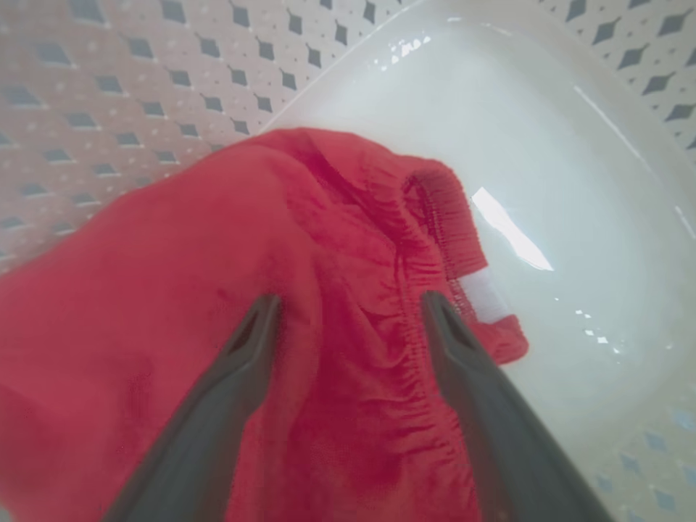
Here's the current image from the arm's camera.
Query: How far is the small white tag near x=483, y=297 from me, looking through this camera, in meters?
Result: 0.136 meters
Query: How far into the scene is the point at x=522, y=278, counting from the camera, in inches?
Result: 5.9 inches
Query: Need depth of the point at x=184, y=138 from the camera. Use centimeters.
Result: 11.9 centimeters
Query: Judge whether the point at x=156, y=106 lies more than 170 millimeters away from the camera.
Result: no
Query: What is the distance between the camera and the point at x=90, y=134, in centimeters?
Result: 9.4 centimeters
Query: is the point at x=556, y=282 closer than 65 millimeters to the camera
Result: no
